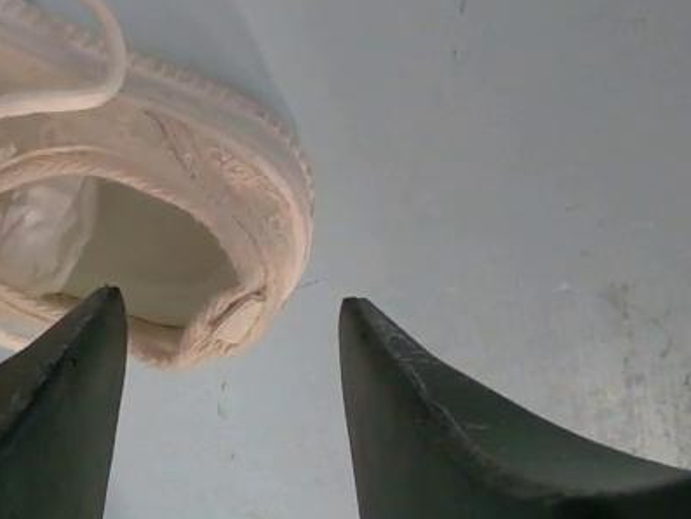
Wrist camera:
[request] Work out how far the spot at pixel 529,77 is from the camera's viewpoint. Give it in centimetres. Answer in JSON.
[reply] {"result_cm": 25.4}
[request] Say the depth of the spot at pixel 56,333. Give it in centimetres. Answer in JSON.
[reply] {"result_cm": 11.3}
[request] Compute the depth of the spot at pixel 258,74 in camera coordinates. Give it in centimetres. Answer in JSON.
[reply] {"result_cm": 24.0}
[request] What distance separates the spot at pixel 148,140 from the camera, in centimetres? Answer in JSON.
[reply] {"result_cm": 18.4}
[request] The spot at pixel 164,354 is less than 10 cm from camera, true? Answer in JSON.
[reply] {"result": false}
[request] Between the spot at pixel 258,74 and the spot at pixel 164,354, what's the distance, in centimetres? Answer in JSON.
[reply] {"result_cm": 10.1}
